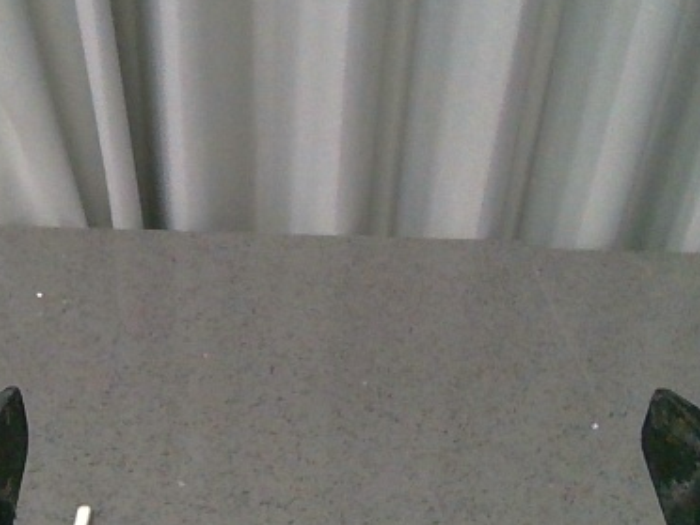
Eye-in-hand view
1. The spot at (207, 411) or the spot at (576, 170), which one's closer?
Looks like the spot at (207, 411).
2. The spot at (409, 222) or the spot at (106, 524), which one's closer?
Looks like the spot at (106, 524).
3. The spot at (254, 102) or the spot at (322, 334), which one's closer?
Looks like the spot at (322, 334).
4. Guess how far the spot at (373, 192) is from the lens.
It's about 74.0cm away.
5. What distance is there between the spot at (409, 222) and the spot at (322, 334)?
~22.3cm
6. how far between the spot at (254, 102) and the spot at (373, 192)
Roughly 14.6cm.
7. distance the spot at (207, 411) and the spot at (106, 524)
~10.5cm
